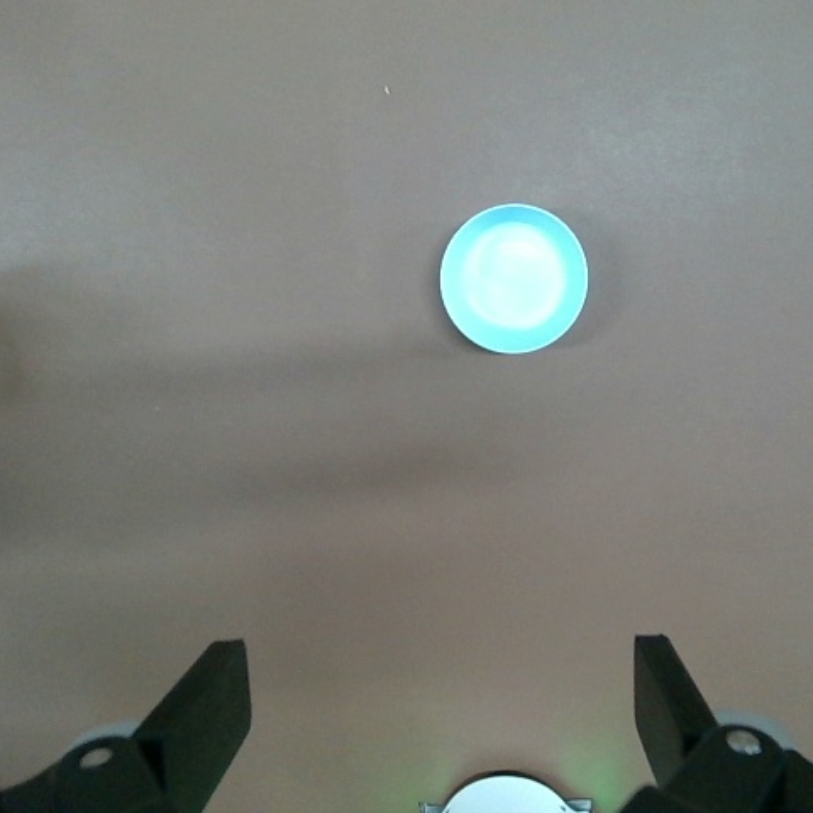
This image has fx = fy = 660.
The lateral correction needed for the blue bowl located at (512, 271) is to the right.
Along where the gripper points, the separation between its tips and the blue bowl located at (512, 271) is 411 millimeters.
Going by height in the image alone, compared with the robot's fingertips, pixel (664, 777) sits lower.
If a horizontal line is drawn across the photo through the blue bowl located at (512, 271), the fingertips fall below it.
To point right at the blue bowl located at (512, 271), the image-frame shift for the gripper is up.
